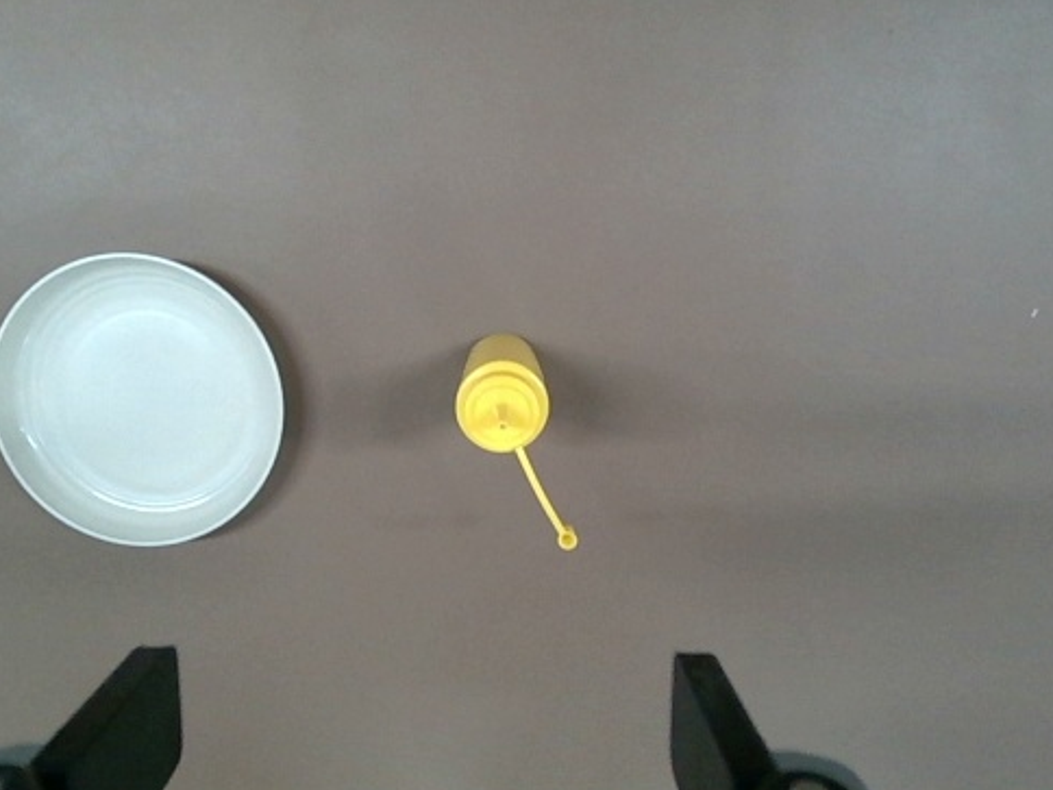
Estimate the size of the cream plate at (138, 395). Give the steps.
True size ≈ 19.9 cm
Opposite edges: (27, 292), (243, 507)
Apparent size = √((243 - 27)² + (507 - 292)²) = 305 px
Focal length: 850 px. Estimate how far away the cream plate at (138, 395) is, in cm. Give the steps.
Distance = focal length · true size / apparent size = 850 · 19.9 / 305 = 55.5 cm
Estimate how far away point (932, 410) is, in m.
0.565
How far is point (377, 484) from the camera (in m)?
0.584
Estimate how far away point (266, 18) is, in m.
0.535
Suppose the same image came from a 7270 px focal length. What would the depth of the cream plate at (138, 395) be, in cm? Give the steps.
Distance = focal length · true size / apparent size = 7270 · 19.9 / 305 = 474.3 cm
